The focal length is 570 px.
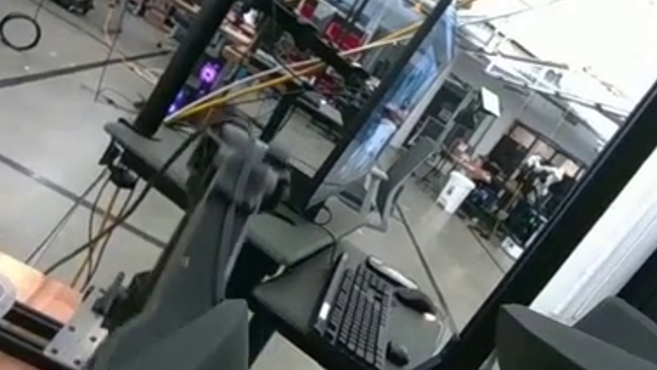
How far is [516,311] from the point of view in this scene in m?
0.099

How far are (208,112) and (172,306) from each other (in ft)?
3.402

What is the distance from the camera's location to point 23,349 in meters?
0.665

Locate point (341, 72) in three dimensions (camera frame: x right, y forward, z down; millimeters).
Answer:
(29, 1295, -251)

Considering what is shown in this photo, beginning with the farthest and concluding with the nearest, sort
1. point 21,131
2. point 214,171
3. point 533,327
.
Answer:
1. point 21,131
2. point 214,171
3. point 533,327

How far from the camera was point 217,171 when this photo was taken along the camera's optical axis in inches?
16.97

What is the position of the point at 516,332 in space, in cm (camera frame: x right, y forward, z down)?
(3.2, 9.6, 2.5)

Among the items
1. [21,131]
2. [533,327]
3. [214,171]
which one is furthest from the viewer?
[21,131]

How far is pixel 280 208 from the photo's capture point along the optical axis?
4.057ft

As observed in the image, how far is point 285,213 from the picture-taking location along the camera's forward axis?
1.222 m

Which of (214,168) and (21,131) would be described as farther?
(21,131)

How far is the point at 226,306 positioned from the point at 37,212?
272.0cm

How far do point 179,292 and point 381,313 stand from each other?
2.973 ft

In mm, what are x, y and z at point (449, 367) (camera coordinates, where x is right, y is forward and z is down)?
(157, 721, 238)

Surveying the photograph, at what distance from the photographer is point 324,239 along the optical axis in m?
1.248

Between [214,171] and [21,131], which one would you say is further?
[21,131]

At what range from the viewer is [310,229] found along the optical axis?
124.5cm

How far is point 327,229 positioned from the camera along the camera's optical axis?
131.7 cm

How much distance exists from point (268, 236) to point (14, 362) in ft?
1.685

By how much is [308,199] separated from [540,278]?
609 millimetres

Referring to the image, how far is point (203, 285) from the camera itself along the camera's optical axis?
1.243 feet

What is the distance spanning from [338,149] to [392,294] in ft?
1.497
